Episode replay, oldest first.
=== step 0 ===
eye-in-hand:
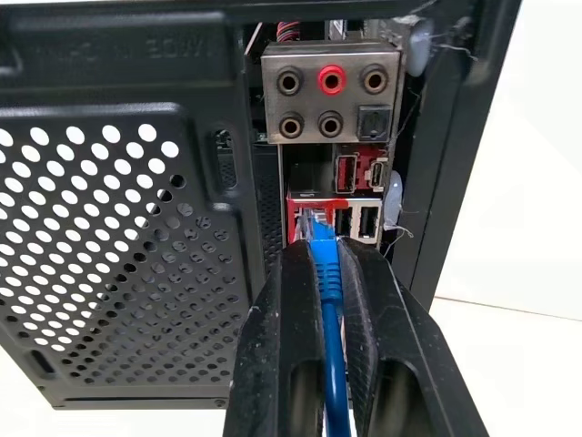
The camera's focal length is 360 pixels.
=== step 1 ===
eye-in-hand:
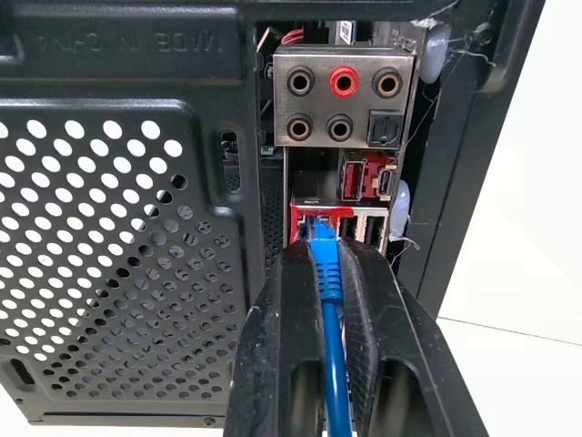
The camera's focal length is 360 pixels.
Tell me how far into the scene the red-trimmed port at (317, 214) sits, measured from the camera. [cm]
Estimated at 11.4 cm.

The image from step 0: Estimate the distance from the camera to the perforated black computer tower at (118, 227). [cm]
Roughly 12.0 cm from the viewpoint.

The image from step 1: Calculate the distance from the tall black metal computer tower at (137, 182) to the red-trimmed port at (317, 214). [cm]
They're about 5.5 cm apart.

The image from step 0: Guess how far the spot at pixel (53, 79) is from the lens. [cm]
Its depth is about 9.2 cm.

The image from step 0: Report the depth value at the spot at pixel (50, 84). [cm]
9.3 cm from the camera.

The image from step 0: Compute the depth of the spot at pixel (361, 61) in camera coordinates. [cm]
9.2 cm, roughly.

